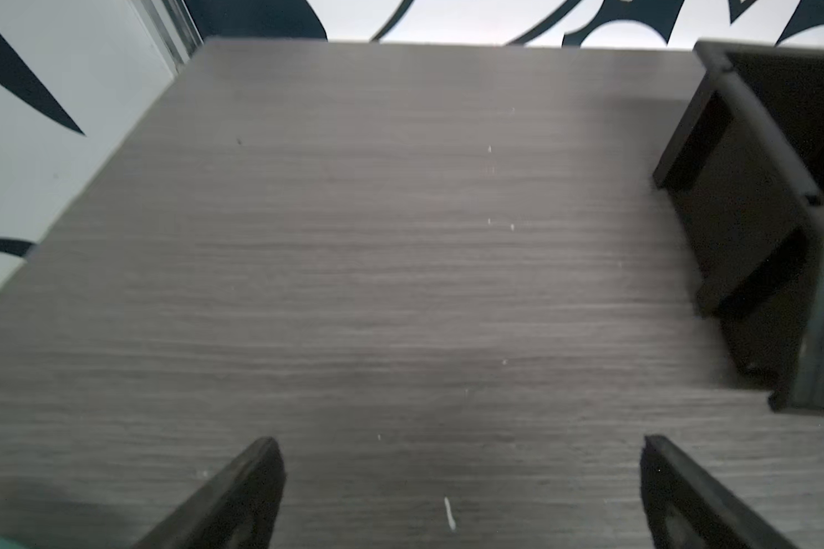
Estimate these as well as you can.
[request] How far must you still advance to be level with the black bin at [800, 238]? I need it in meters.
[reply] 0.068
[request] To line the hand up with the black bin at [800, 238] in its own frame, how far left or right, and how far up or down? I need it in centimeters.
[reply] 13.6 right and 2.6 up
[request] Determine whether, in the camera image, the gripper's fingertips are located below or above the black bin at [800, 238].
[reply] below
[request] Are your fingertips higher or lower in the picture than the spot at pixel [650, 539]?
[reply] higher
